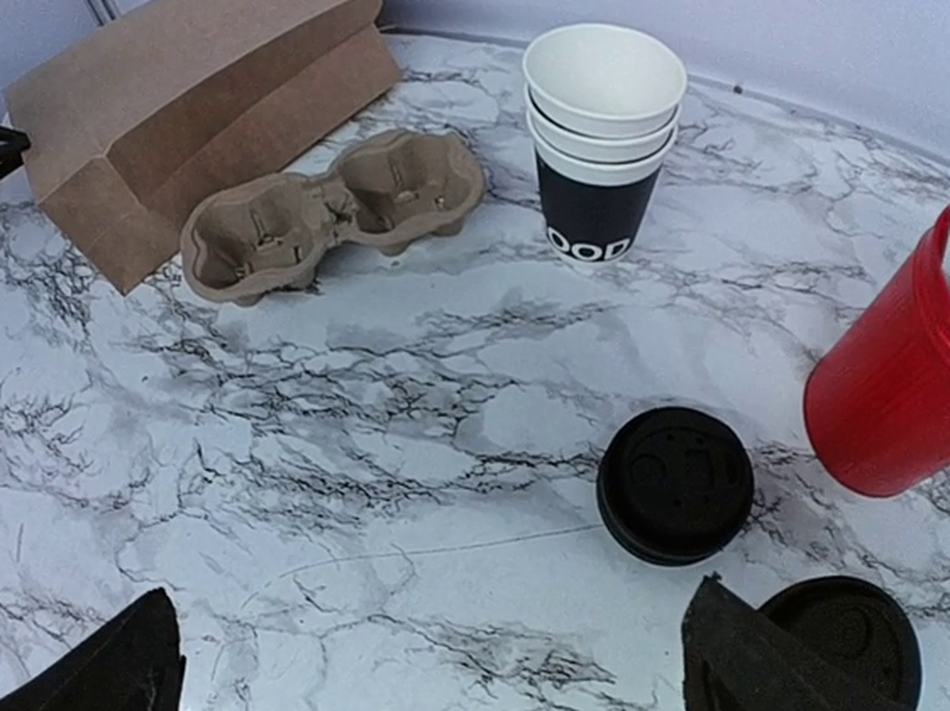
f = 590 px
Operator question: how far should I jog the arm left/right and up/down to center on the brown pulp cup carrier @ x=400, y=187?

left by 2 centimetres / up by 0 centimetres

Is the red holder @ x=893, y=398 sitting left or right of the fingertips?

right

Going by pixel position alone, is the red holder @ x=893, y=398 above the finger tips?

yes

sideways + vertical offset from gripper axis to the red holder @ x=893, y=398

right by 23 centimetres / down by 4 centimetres

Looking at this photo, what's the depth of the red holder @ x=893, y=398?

22 centimetres

